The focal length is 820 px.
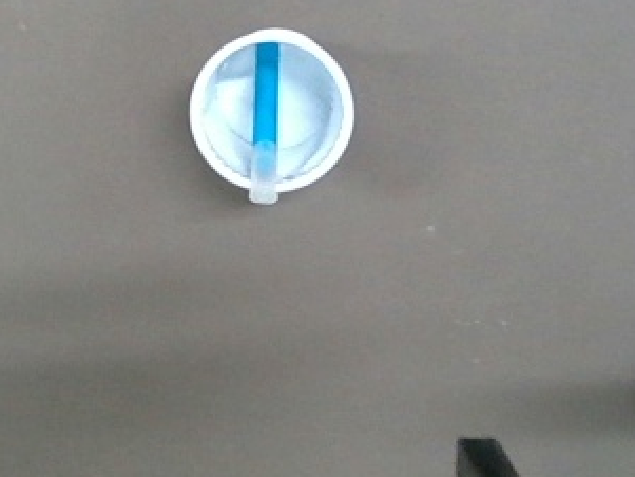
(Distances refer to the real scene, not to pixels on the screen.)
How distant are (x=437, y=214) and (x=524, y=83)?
105mm

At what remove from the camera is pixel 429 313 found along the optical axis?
0.592 m

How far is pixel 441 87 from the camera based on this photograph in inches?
21.62

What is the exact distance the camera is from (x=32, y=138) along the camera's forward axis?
55.3 cm

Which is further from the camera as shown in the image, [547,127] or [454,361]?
[454,361]

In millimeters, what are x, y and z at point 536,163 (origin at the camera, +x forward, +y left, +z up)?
(564, -148, 52)

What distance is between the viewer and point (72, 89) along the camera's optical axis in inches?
21.44

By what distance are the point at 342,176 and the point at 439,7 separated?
0.424 ft

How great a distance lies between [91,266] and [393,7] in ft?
0.909

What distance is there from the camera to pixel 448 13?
21.10 inches

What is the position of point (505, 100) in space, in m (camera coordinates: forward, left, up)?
(0.552, -0.125, 0.093)

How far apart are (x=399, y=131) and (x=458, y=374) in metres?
0.182

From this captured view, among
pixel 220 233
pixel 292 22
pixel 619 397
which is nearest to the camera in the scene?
pixel 292 22

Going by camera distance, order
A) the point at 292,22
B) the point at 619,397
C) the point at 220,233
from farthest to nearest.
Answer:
the point at 619,397 → the point at 220,233 → the point at 292,22

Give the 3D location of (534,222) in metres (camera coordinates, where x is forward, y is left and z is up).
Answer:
(0.575, -0.149, 0.012)

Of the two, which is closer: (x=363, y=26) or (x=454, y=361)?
(x=363, y=26)

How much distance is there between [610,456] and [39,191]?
45.6 cm

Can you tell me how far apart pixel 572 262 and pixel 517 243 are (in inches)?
1.60

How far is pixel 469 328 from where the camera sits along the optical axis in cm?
59.5

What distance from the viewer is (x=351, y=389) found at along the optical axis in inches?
23.89

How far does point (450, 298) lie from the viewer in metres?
0.589

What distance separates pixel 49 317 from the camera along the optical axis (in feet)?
1.931

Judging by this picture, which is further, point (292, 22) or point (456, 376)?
point (456, 376)
